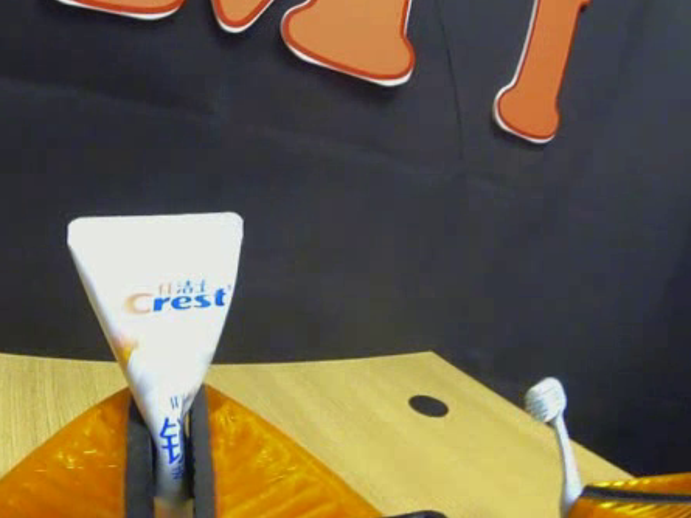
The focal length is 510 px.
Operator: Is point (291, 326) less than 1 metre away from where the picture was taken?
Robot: Yep
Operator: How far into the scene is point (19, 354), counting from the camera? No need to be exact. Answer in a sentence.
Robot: It's 0.43 metres away.
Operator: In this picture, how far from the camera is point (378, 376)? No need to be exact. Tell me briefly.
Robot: Roughly 0.67 metres.
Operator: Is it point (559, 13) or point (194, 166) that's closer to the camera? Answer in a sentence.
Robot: The closer one is point (194, 166).
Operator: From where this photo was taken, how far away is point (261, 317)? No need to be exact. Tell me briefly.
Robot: About 0.56 metres from the camera.
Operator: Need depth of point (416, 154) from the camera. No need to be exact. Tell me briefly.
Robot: Roughly 0.57 metres from the viewpoint.
